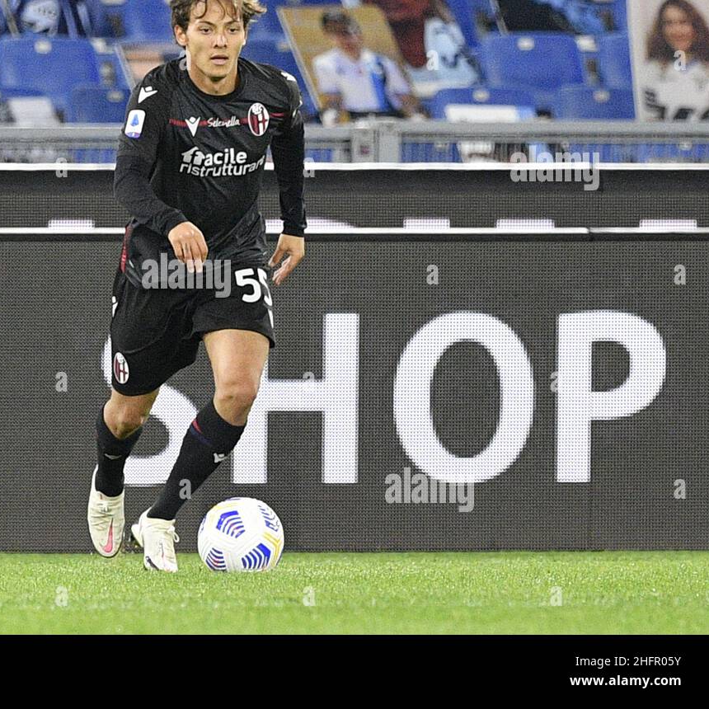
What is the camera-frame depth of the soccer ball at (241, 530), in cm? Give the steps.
Opposite edges: (196, 538), (284, 537)
True span across the view ≈ 29.1 cm
Span in the image = sqrt((284 - 196)^2 + (538 - 537)^2) = 88 px
Focal length ≈ 1650 px
Distance from the camera = focal length * true span / span in the image = 1650 * 29.1 / 88 = 545.6 cm
